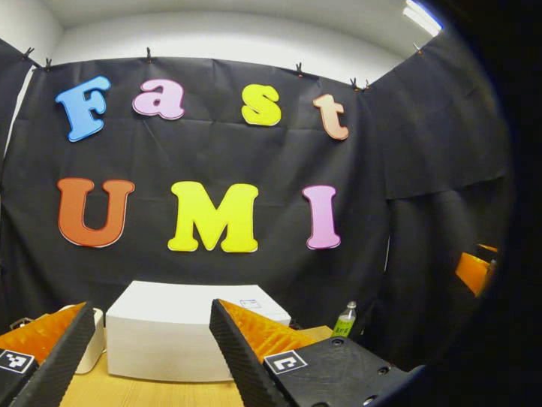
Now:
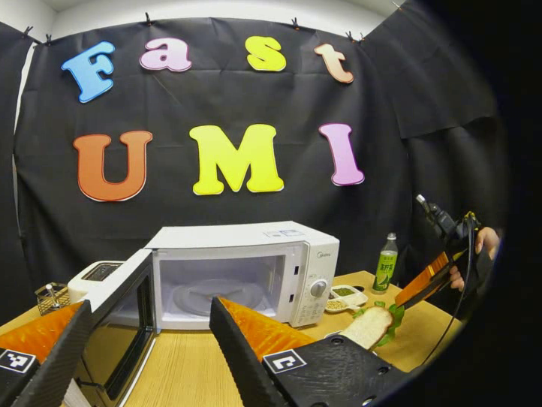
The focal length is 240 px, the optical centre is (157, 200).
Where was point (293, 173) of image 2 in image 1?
[269, 235]
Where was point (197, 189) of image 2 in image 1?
[171, 244]
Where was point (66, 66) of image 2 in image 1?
[60, 98]
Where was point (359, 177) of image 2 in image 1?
[334, 241]
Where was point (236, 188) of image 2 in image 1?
[210, 246]
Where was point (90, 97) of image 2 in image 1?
[79, 137]
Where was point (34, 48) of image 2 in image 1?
[32, 72]
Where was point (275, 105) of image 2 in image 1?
[262, 163]
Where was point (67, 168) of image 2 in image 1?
[49, 207]
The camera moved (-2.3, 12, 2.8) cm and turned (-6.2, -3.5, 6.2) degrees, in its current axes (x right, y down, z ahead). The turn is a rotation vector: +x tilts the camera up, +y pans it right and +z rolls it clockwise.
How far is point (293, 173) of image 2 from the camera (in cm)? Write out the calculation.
Match in image 1: (269, 235)
Lens distortion: too large to triangulate
Estimated depth ~ 78.0 cm
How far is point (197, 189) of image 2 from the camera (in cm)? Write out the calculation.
Match in image 1: (171, 244)
Lens distortion: too large to triangulate
Estimated depth ~ 84.0 cm
